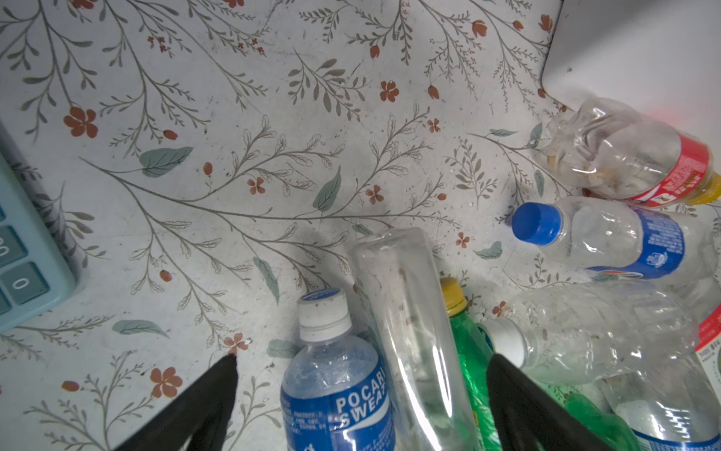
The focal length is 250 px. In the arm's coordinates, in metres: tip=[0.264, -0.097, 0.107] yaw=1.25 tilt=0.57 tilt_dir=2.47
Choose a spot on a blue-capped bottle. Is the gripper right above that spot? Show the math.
Blue-capped bottle: at (334, 389)
Where the gripper would land: (338, 328)
Error right in the picture ≈ -0.004 m
Error up in the picture ≈ -0.026 m
Picture right, in the arm's axes = (cos(yaw), sin(yaw)) = (cos(1.25), sin(1.25)) = (0.315, 0.949)
Picture up, in the arm's axes = (-sin(yaw), cos(yaw)) = (-0.949, 0.315)
Move = error right * picture right + error up * picture up = -0.004 * (0.315, 0.949) + (-0.026) * (-0.949, 0.315) = (0.023, -0.012) m
Target = tip + move = (0.264, -0.097) + (0.023, -0.012) = (0.287, -0.109) m
Distance to move = sqrt(0.023^2 + (-0.012)^2) = 0.026 m
Lined up (within 0.02 m)? 0.026 >= 0.02, so no
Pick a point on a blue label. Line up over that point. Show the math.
Blue label: at (346, 420)
Where the gripper would land: (338, 328)
Error right in the picture ≈ 0.002 m
Error up in the picture ≈ -0.038 m
Picture right, in the arm's axes = (cos(yaw), sin(yaw)) = (cos(1.25), sin(1.25)) = (0.315, 0.949)
Picture up, in the arm's axes = (-sin(yaw), cos(yaw)) = (-0.949, 0.315)
Move = error right * picture right + error up * picture up = 0.002 * (0.315, 0.949) + (-0.038) * (-0.949, 0.315) = (0.037, -0.010) m
Target = tip + move = (0.264, -0.097) + (0.037, -0.010) = (0.301, -0.107) m
Distance to move = sqrt(0.037^2 + (-0.010)^2) = 0.038 m
Lined up already (within 0.02 m)? 0.038 >= 0.02, so no
